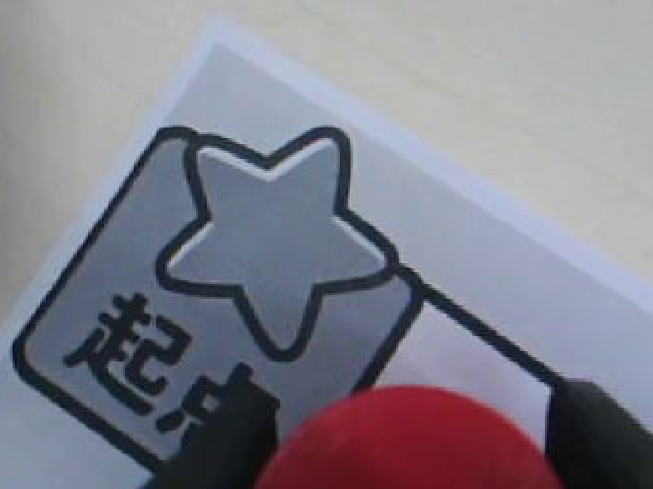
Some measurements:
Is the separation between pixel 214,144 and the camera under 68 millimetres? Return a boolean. false
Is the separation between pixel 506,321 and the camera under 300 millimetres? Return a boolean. true
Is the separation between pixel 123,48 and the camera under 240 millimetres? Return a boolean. true
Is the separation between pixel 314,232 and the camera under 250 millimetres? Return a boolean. true
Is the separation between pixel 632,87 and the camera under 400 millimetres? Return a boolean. true
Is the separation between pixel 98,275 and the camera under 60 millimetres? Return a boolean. false
